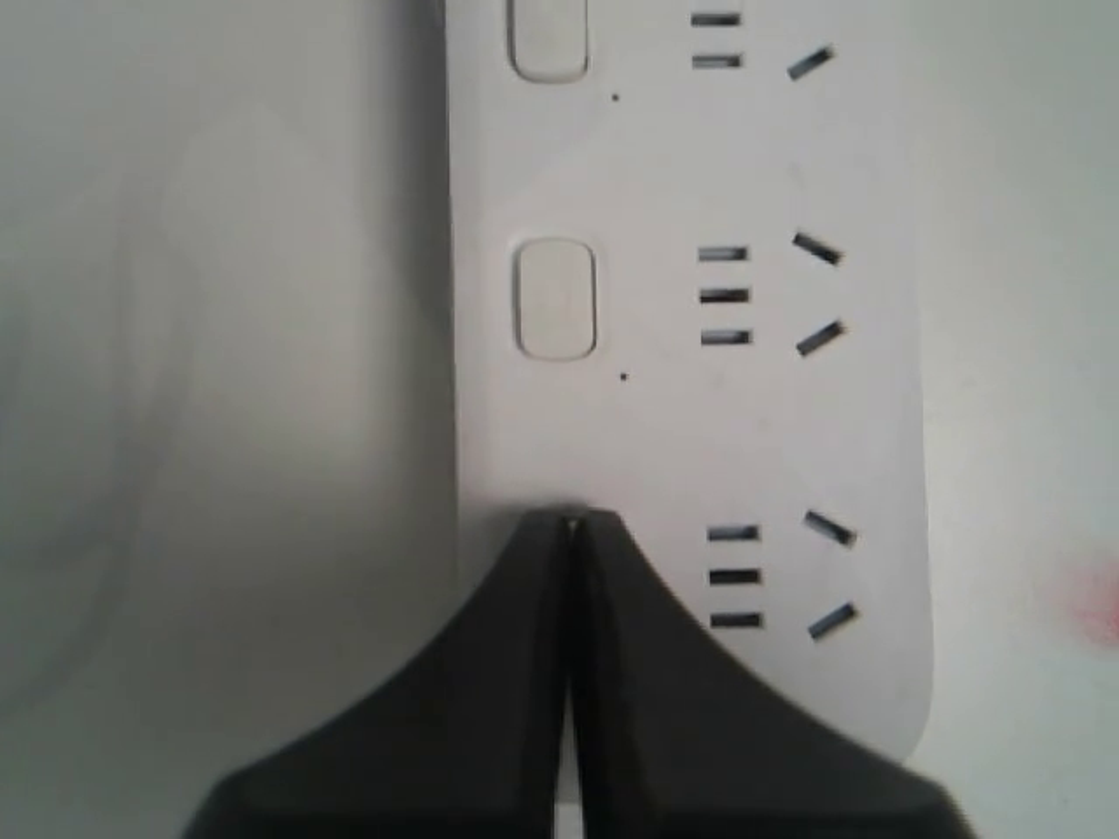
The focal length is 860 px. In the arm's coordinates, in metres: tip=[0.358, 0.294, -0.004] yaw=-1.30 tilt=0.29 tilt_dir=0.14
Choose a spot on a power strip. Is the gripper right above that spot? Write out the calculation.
Power strip: pixel (700, 422)
Where the gripper would land: (557, 567)
Offset right in the picture ≈ 0.020 m
Offset up in the picture ≈ 0.028 m
Picture right, in the arm's axes = (cos(yaw), sin(yaw)) = (cos(-1.30), sin(-1.30)) = (0.267, -0.964)
Picture up, in the arm's axes = (-sin(yaw), cos(yaw)) = (0.964, 0.267)
Move = offset right * picture right + offset up * picture up = 0.020 * (0.267, -0.964) + 0.028 * (0.964, 0.267) = (0.032, -0.012) m
Goal = tip + move = (0.358, 0.294) + (0.032, -0.012) = (0.390, 0.282) m
Length of the move = sqrt(0.032^2 + (-0.012)^2) = 0.034 m
Lined up (within 0.02 m)? 0.034 >= 0.02, so no
